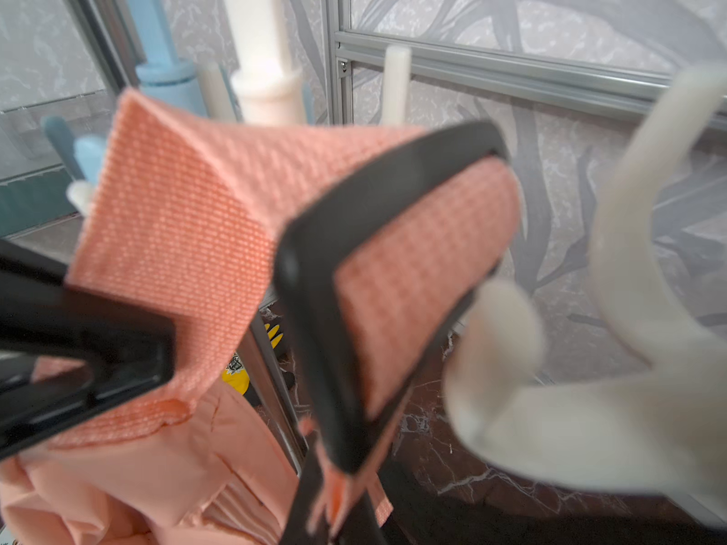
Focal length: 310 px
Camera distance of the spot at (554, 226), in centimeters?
About 41.7 centimeters from the camera.
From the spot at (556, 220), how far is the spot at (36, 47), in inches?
It comes to 24.2 inches.
